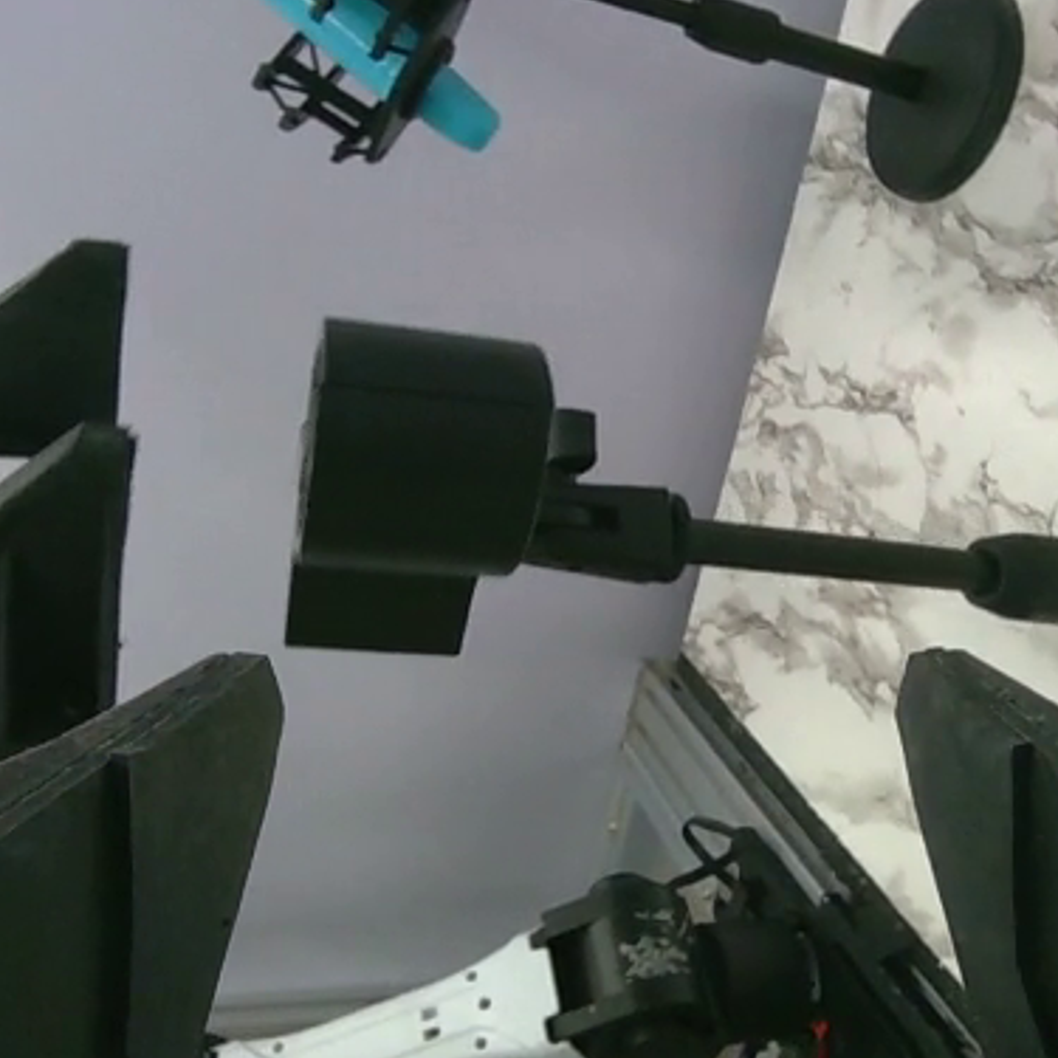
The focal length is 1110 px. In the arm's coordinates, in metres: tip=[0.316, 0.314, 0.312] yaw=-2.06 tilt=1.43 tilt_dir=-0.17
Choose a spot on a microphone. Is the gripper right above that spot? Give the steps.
Microphone: at (430, 88)
Where the gripper would land: right of the picture
Error right in the picture: about -0.206 m
Error up in the picture: about 0.271 m
Picture right, in the arm's axes = (cos(yaw), sin(yaw)) = (cos(-2.06), sin(-2.06)) = (-0.470, -0.883)
Picture up, in the arm's axes = (-sin(yaw), cos(yaw)) = (0.883, -0.470)
Move = error right * picture right + error up * picture up = -0.206 * (-0.470, -0.883) + 0.271 * (0.883, -0.470) = (0.336, 0.055) m
Goal = tip + move = (0.316, 0.314) + (0.336, 0.055) = (0.652, 0.369) m
Distance to move = sqrt(0.336^2 + 0.055^2) = 0.340 m
Lined up (within 0.02 m)? 0.340 >= 0.02, so no
